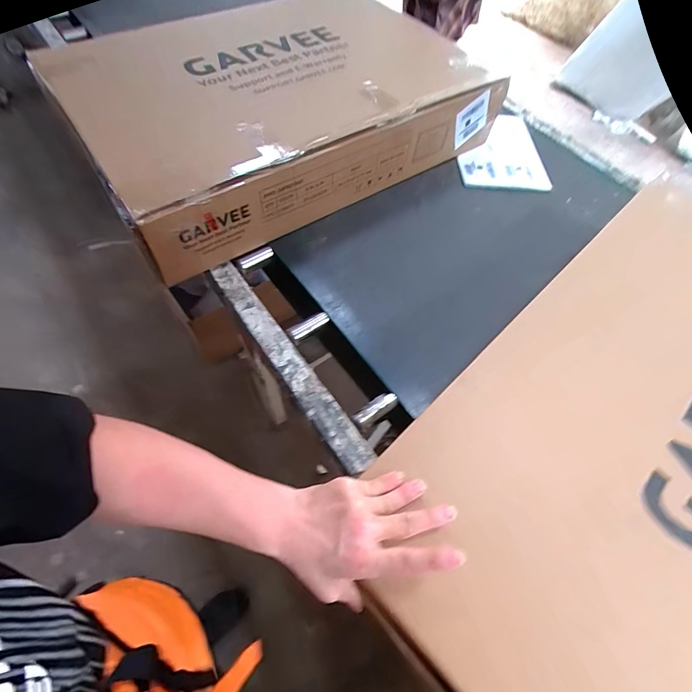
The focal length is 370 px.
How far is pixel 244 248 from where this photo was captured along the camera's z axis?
0.718m

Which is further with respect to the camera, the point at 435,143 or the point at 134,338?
the point at 134,338

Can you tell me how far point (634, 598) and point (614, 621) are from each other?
0.033 metres

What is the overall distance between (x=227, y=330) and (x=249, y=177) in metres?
0.810

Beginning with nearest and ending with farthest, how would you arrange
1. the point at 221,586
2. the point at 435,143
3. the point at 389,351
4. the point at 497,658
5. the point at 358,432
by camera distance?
the point at 497,658 < the point at 358,432 < the point at 389,351 < the point at 435,143 < the point at 221,586

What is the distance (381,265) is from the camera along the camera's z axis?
0.705 m

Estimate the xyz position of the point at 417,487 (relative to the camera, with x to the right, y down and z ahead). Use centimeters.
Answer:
(7.3, 14.6, 38.8)

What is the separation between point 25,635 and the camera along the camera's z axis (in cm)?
23.6

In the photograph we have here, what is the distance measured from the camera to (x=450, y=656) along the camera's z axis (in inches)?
17.25

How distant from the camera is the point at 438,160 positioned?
0.890 meters

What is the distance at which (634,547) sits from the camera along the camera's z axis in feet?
1.340

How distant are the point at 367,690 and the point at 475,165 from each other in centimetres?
145.4

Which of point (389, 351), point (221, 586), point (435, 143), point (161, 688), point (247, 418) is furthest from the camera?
point (247, 418)

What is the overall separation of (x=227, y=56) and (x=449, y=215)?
547 mm

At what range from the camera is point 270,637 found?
1.101 metres

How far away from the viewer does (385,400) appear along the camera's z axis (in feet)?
2.039

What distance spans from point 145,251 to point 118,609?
50.6cm

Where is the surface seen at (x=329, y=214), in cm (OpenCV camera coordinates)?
(-3.8, -29.0, 79.9)

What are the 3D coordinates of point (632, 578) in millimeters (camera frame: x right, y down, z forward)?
(302, 245, 403)

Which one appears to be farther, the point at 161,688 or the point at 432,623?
the point at 432,623

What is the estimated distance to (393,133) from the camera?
28.66 inches

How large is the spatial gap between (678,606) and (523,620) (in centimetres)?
14.9

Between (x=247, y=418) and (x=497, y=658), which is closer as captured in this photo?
(x=497, y=658)
